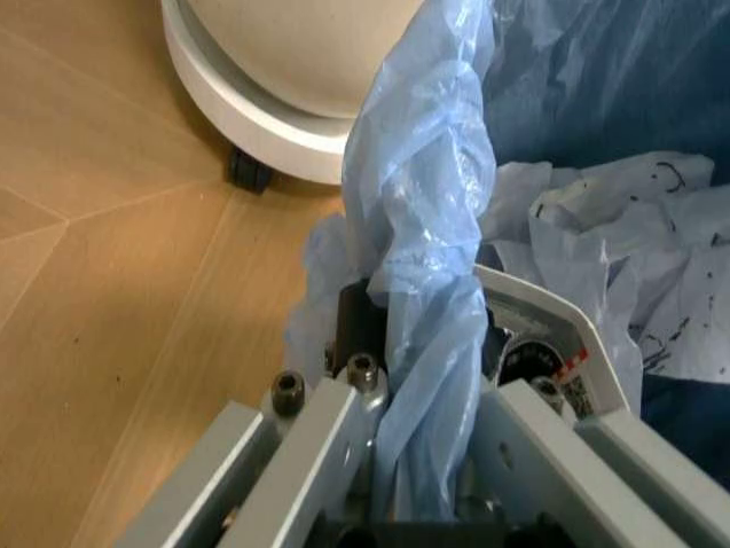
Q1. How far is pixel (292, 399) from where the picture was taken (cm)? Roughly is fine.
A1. 9 cm.

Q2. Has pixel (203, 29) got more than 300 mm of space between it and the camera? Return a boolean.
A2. True

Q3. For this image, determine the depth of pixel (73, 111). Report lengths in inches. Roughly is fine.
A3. 17 in.

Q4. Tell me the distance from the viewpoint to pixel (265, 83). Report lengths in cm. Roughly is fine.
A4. 37 cm.

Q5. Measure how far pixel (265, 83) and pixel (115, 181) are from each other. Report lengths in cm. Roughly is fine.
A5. 21 cm.

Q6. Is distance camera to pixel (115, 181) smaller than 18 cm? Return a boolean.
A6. False

